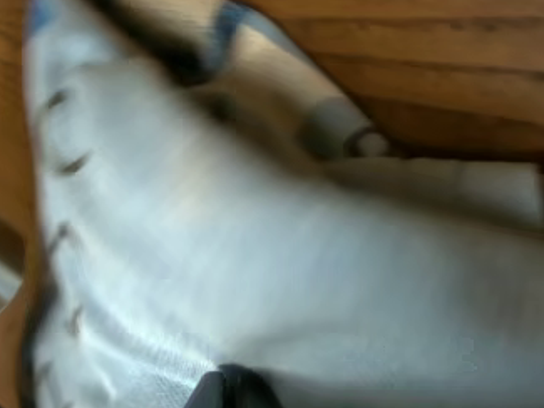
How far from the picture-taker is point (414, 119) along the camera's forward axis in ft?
0.31

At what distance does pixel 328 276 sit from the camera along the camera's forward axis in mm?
92

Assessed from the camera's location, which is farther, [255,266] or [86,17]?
[86,17]

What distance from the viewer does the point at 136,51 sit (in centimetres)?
12.7

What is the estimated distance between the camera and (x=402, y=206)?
0.09 m

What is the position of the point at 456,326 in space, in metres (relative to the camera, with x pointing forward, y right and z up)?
(0.080, 0.026, -0.018)

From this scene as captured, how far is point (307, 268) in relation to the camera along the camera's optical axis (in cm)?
9.5

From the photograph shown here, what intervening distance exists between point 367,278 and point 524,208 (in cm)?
2.5

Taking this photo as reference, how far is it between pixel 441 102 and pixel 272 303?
4.5 centimetres

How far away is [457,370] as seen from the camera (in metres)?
0.08

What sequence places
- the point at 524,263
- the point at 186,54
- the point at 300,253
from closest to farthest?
the point at 524,263
the point at 300,253
the point at 186,54

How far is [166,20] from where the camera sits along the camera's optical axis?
12.6 cm

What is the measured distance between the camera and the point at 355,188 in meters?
0.10

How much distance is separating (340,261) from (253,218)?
0.064ft

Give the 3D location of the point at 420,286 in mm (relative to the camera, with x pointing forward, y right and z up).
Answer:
(83, 22, -12)

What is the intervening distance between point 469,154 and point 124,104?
77mm

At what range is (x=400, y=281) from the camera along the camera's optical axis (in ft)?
0.28

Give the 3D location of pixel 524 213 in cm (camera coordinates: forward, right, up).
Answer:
(7.9, 3.6, -0.1)

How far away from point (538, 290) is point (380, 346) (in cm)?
2.5

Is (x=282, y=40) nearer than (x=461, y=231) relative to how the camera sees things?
No

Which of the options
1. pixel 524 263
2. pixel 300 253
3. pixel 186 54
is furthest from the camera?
pixel 186 54

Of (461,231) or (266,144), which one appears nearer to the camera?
(461,231)

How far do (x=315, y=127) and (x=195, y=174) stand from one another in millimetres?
27
